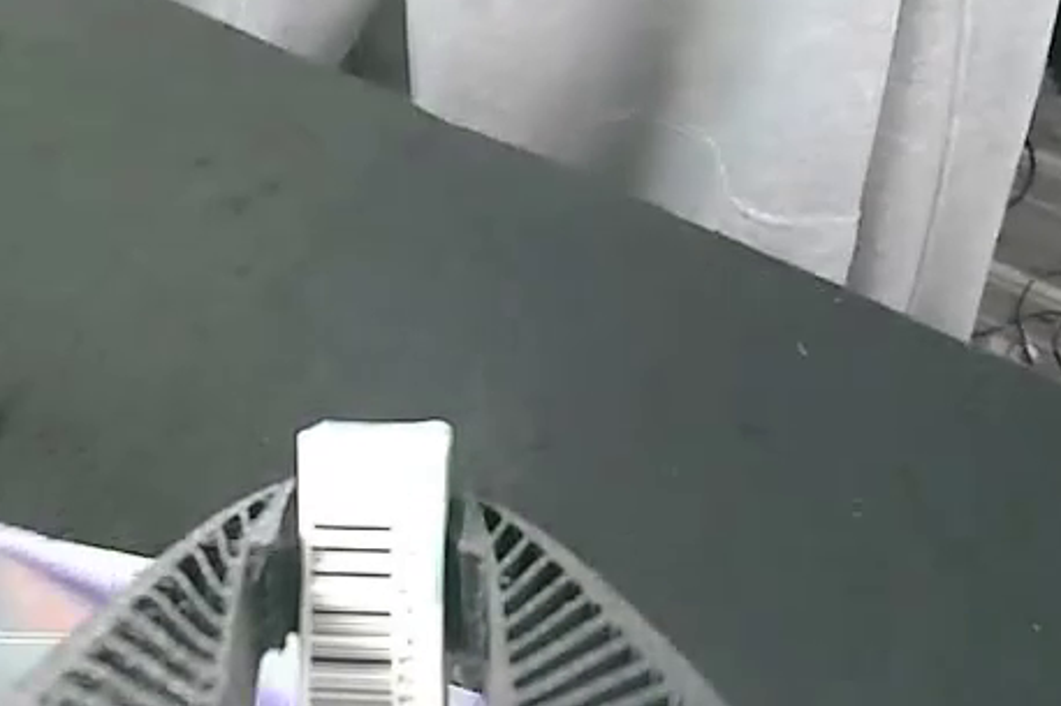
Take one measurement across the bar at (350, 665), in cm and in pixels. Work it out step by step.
True span ≈ 1.7 cm
Edges: (299, 665), (443, 665)
Span in the image = 443 - 299 = 144 px
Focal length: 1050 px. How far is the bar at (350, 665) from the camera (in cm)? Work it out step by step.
Distance = focal length · true span / span in the image = 1050 · 1.7 / 144 = 12.4 cm
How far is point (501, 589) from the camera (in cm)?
11.2
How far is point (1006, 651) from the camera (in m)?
0.370
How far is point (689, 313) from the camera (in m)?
0.447
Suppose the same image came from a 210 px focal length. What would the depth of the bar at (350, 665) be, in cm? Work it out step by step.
Distance = focal length · true span / span in the image = 210 · 1.7 / 144 = 2.5 cm
